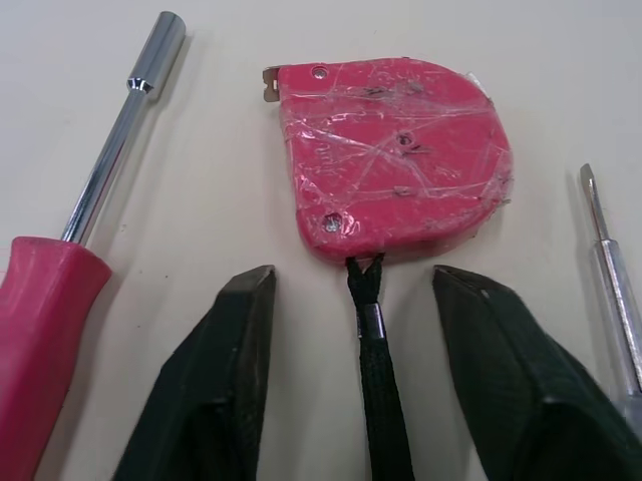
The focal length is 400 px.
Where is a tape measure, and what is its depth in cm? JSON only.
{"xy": [396, 165], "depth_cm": 9.9}
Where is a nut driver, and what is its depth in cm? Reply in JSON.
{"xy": [100, 190], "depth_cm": 10.9}
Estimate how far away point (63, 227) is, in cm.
10.9
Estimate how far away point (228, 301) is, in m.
0.086
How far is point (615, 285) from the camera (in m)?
0.100
